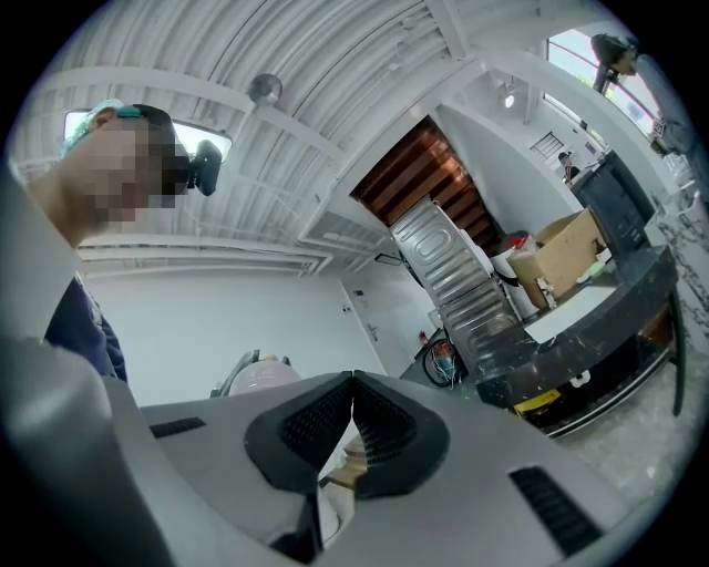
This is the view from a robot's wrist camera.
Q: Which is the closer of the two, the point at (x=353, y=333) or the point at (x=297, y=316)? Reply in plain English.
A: The point at (x=297, y=316) is closer.
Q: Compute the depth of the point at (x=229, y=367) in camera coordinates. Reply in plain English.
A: Approximately 1.25 m.
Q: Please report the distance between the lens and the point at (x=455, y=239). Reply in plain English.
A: Its depth is about 1.14 m.
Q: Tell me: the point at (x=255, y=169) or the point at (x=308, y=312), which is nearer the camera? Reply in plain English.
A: I'd say the point at (x=255, y=169).
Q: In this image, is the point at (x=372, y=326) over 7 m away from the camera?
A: No
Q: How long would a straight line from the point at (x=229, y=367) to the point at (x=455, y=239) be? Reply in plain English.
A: Close to 2.22 m.
